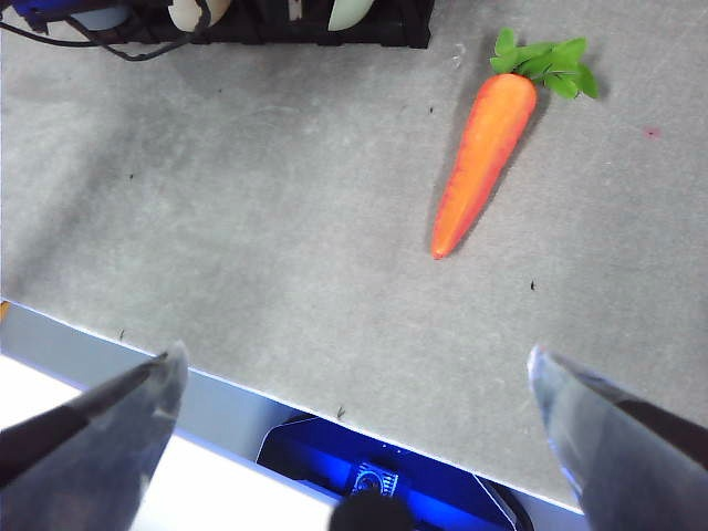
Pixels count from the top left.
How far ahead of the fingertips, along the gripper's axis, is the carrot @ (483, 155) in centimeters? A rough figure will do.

24 centimetres

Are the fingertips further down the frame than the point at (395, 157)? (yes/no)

Yes

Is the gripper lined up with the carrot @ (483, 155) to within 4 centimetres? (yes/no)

No

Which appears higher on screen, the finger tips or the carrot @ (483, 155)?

The carrot @ (483, 155)

